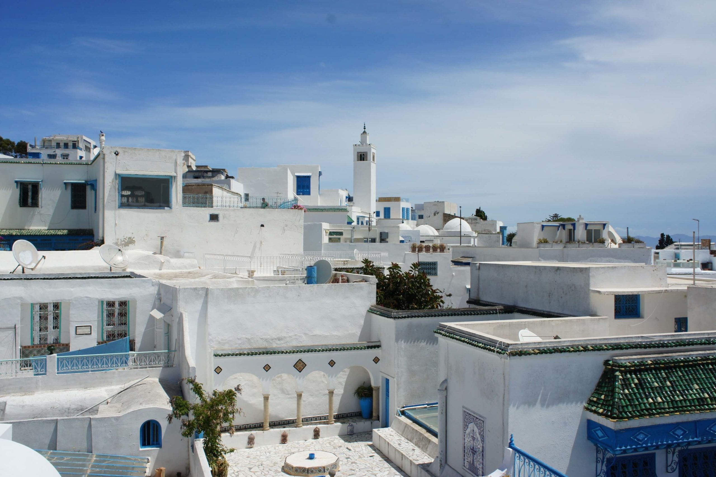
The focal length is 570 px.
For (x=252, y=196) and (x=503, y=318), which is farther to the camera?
(x=252, y=196)

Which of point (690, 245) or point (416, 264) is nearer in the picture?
point (416, 264)

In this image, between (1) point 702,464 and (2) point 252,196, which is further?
(2) point 252,196

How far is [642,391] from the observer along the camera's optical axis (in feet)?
28.8

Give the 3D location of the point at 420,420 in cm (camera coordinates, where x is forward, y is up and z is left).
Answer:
(1359, -437, -150)

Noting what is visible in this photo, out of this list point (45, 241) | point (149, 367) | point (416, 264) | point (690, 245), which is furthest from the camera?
point (690, 245)

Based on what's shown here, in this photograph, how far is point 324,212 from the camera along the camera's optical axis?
123 ft

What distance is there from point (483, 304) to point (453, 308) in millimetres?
1243

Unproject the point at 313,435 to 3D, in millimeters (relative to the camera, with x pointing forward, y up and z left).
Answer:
(14625, -5098, 1139)

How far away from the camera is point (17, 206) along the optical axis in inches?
902

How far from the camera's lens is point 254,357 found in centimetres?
1414

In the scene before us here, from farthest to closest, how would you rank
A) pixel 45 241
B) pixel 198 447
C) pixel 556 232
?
pixel 556 232 > pixel 45 241 > pixel 198 447

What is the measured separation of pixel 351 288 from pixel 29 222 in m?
15.1

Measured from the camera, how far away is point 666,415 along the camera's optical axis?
28.1 ft

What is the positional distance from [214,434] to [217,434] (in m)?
0.13

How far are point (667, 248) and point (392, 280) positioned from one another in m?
35.3

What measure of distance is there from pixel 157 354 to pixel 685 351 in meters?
11.1

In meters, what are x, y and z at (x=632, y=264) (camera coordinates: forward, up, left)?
(14.08, -0.65, -6.84)

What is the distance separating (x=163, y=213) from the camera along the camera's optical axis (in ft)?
72.9

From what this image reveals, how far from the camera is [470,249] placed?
31516mm

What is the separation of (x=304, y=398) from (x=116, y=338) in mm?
5171

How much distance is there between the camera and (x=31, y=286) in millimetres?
13812

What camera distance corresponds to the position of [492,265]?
16.8 metres
